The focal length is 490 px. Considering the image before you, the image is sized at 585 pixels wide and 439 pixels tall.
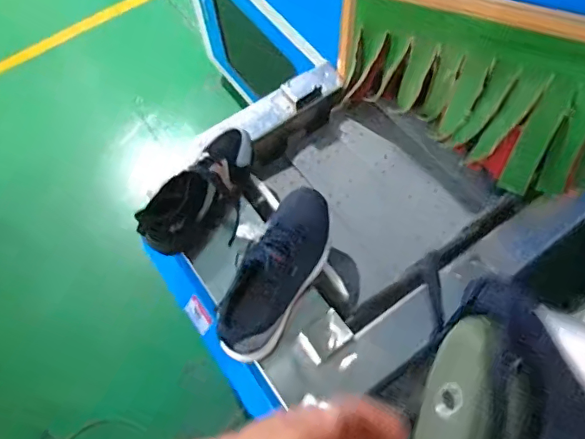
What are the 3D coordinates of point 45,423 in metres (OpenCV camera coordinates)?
(-0.849, 0.699, 1.674)

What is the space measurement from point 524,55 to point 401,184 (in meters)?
0.33

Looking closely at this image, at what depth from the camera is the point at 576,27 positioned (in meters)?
0.84

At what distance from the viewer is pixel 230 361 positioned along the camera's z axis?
839 mm

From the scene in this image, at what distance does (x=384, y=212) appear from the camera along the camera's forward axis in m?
1.03

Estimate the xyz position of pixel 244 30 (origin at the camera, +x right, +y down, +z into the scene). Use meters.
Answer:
(-0.170, -0.665, 1.715)

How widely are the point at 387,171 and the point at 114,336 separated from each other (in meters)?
1.35

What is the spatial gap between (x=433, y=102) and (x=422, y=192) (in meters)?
0.19

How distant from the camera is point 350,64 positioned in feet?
3.42

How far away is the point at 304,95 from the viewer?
3.528 feet

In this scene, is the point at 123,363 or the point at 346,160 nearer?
the point at 346,160

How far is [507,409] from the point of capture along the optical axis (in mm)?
253

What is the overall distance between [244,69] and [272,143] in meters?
0.85

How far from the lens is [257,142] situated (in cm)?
106.1

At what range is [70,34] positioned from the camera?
91.71 inches

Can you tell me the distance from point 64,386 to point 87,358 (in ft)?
0.40

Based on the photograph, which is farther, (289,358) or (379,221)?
(379,221)

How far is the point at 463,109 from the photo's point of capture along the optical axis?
971 mm

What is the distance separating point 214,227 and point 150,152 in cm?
122.3

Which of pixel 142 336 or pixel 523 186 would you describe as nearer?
pixel 523 186

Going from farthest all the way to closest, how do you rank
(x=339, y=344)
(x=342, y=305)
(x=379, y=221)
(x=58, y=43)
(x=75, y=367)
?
(x=58, y=43) → (x=75, y=367) → (x=379, y=221) → (x=342, y=305) → (x=339, y=344)

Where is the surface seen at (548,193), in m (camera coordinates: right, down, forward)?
(0.504, -0.051, 0.961)

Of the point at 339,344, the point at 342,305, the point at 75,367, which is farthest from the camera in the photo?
the point at 75,367
